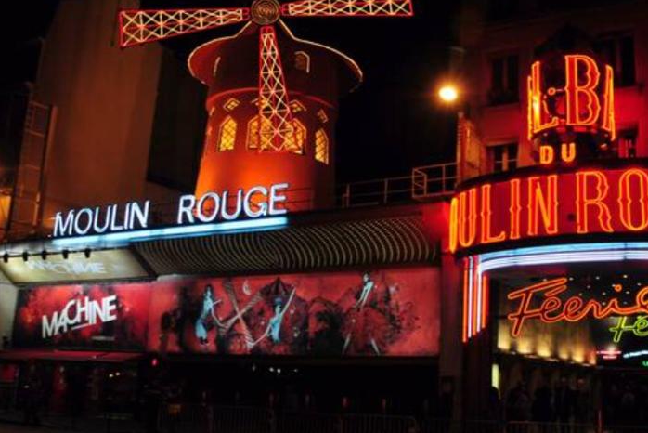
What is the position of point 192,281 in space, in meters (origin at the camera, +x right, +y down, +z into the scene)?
(-3.81, 1.87, 25.51)

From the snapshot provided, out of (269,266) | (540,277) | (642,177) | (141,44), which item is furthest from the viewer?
(141,44)

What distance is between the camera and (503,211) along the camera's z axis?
57.8 feet

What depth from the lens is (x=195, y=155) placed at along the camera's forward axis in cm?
3703

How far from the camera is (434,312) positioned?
20.6 meters

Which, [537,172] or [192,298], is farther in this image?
[192,298]

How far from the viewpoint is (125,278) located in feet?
89.3

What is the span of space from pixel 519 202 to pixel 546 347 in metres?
6.90

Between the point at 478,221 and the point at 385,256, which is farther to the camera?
the point at 385,256

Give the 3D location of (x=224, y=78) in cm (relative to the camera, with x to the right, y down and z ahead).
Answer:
(-309, -427, 2690)

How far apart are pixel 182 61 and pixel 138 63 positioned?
3294mm

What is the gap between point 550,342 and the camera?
23192mm

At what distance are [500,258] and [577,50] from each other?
474cm

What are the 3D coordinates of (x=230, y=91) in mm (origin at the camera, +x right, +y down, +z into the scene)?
(-2847, -3821, 26562)

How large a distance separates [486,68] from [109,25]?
16.6 m

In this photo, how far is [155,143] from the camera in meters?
35.1

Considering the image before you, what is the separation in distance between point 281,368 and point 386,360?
372 cm

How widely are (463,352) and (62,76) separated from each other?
61.0 feet

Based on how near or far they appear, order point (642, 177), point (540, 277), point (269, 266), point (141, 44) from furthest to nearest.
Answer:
point (141, 44) > point (269, 266) > point (540, 277) > point (642, 177)

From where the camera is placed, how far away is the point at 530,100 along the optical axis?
60.7ft

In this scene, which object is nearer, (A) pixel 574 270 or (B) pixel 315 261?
(A) pixel 574 270

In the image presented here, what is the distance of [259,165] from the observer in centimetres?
2562

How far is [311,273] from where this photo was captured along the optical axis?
2302cm
